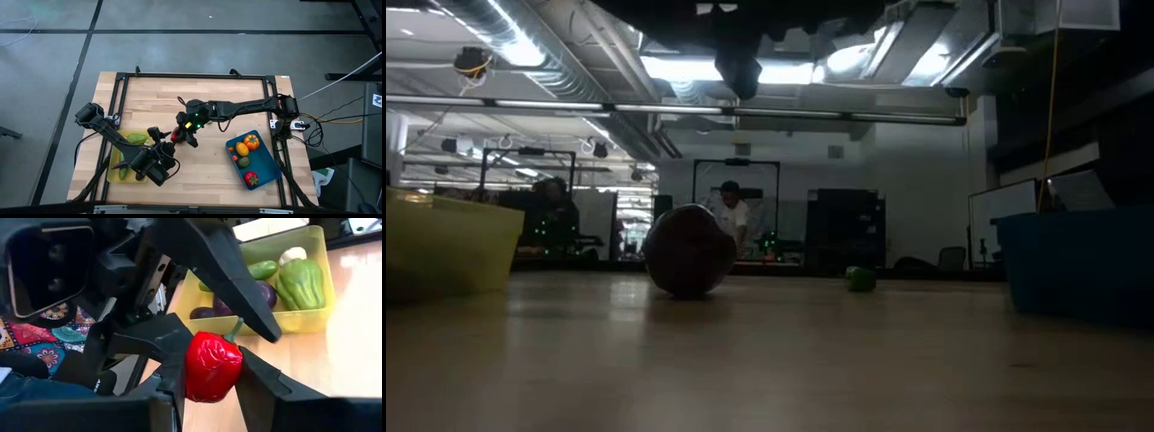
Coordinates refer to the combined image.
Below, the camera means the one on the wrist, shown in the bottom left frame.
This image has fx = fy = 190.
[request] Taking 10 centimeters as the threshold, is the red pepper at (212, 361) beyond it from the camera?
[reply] no
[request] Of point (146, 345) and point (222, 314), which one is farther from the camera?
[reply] point (222, 314)
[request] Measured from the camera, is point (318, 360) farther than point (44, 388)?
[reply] no
